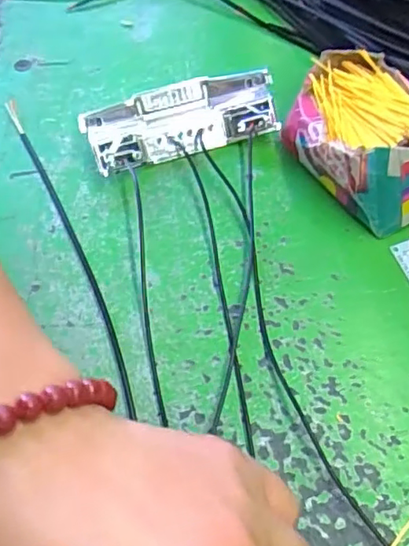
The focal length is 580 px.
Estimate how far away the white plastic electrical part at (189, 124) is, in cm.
30.7
